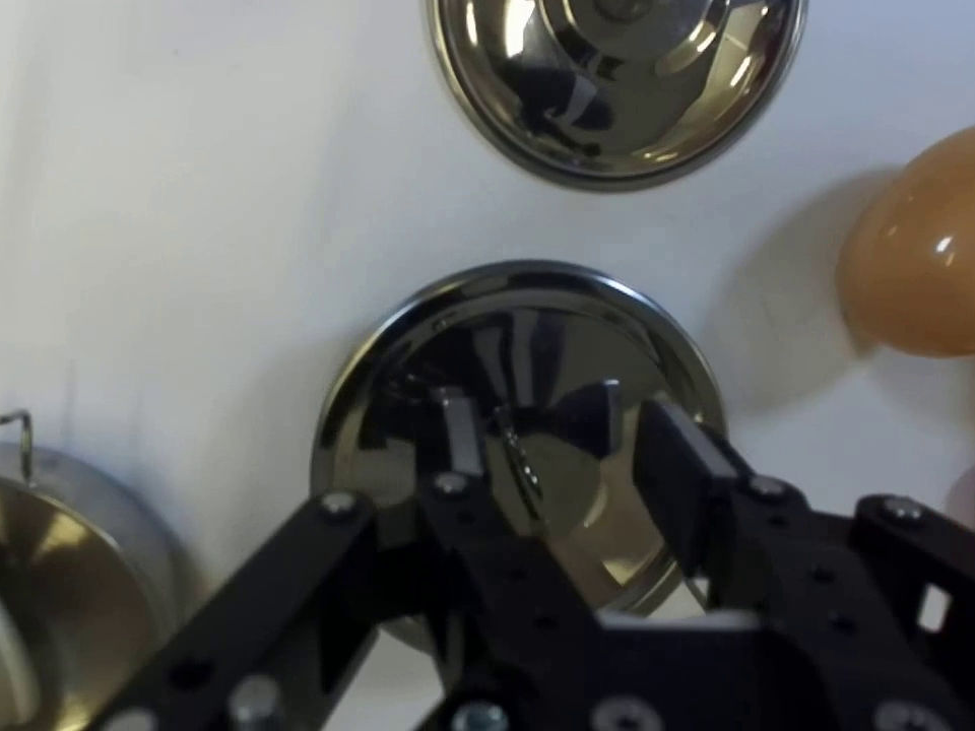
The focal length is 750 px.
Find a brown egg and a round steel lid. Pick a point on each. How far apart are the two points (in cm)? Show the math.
Brown egg: at (956, 255), depth ≈ 16.3 cm
Round steel lid: at (527, 333), depth ≈ 17.4 cm
Difference across the image ≈ 9.3 cm
Depth difference = 17.4 − 16.3 = 1.1 cm
Straight-line distance = √(difference across the image² + depth difference²) = √(9.3² + 1.1²) = 9.4 cm
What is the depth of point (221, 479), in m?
0.196
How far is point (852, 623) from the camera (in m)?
0.089
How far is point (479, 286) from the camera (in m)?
0.173
